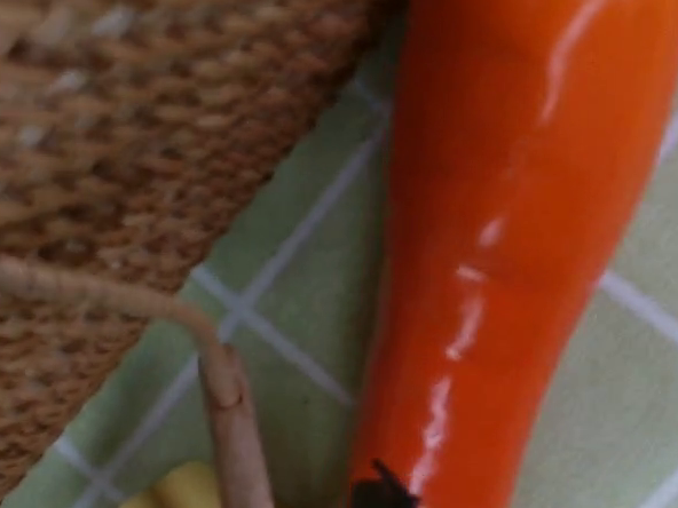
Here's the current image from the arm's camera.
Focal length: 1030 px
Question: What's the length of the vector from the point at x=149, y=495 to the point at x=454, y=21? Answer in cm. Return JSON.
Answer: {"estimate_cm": 9.1}

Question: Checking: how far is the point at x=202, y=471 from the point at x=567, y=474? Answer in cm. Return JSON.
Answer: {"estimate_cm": 6.3}

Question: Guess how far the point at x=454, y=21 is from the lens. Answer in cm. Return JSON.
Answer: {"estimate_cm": 14.0}

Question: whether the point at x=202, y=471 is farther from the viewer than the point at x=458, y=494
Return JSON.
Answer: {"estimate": true}

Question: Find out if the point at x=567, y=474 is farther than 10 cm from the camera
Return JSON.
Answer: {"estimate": true}

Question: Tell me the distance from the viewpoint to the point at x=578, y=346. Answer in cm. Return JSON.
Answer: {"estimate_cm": 17.3}

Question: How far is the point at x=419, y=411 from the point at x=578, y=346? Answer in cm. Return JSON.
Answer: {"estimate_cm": 3.6}

